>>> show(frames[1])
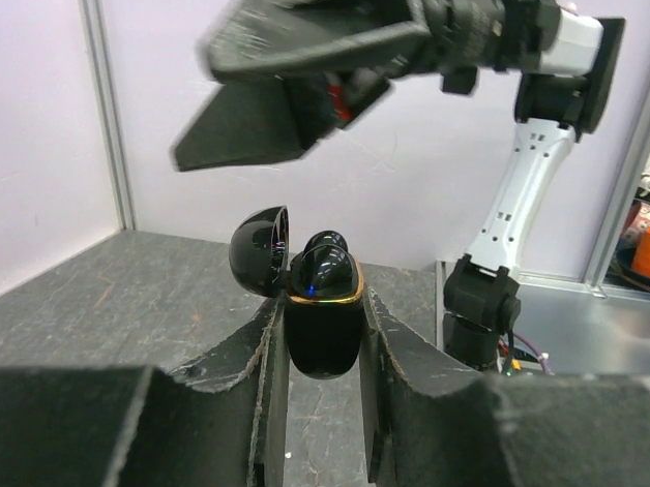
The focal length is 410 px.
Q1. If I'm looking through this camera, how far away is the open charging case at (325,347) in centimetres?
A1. 11.7 centimeters

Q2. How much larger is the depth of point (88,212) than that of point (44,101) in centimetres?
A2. 13.2 centimeters

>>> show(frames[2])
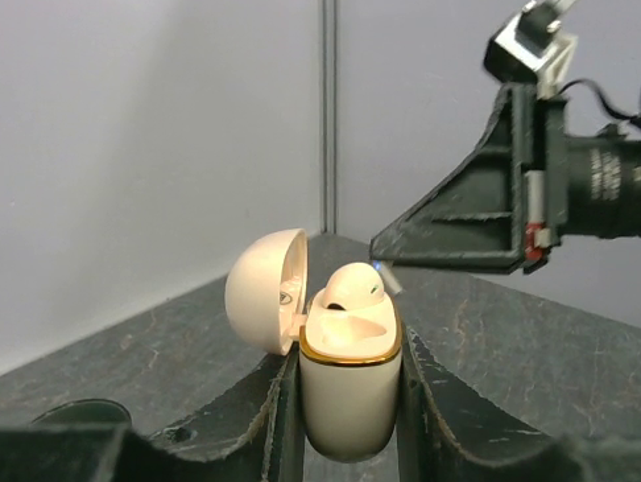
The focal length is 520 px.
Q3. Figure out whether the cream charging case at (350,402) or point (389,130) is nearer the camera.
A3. the cream charging case at (350,402)

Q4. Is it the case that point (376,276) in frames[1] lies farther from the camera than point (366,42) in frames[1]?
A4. yes

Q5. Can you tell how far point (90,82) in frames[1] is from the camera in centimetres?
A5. 83.3 centimeters

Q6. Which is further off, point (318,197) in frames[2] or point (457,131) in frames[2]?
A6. point (318,197) in frames[2]

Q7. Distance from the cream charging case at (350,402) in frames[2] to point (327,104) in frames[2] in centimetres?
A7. 98.4 centimeters

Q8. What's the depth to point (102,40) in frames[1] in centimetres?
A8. 81.8 centimeters

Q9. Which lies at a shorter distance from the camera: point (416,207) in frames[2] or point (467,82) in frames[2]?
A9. point (416,207) in frames[2]

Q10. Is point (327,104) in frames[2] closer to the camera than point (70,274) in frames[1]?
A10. no

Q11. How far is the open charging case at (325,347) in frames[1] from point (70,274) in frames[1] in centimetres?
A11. 78.2 centimeters

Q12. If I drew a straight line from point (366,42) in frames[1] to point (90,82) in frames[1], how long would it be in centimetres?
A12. 88.7 centimeters

